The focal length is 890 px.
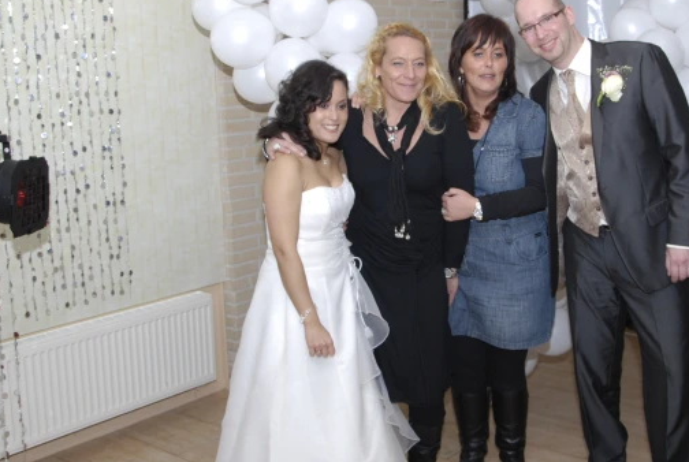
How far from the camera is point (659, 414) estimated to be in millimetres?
2731

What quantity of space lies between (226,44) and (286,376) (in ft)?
3.96

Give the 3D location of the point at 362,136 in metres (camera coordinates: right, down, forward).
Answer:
(0.06, -0.30, 2.77)

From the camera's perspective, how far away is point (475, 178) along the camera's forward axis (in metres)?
2.87

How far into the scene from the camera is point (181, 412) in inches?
163

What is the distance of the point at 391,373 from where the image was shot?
2890 mm

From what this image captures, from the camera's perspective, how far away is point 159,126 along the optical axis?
390 centimetres

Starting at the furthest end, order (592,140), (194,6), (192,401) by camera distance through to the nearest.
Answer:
(192,401), (194,6), (592,140)

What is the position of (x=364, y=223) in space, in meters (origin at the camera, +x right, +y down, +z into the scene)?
(0.06, -0.02, 2.82)

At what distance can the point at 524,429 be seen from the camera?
10.2 feet

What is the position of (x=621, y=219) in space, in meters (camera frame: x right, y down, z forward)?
(0.84, -0.03, 2.65)

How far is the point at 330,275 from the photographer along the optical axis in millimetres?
2656

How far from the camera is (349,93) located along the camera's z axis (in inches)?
115

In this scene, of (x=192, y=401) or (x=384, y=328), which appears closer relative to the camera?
(x=384, y=328)

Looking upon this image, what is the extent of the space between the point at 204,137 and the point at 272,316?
166 cm

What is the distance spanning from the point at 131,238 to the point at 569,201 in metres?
1.93

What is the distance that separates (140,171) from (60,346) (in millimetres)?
786

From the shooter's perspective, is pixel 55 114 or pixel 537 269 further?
pixel 55 114

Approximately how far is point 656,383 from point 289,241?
1227mm

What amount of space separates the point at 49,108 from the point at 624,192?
2.18m

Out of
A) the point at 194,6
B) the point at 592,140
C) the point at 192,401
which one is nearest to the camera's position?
the point at 592,140

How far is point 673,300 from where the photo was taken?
8.78ft
